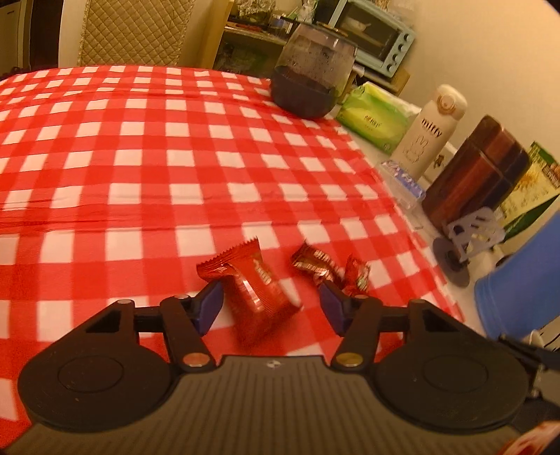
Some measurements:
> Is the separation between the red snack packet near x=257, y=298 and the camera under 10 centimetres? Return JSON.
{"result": false}
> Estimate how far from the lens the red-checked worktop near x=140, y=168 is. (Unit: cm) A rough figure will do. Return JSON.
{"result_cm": 22}
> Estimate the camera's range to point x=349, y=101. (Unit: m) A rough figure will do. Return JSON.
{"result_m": 0.46}
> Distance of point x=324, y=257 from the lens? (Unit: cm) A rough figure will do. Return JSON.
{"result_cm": 22}
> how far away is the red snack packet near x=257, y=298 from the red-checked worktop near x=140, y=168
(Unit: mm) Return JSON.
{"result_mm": 170}
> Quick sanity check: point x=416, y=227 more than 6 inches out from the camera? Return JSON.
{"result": true}
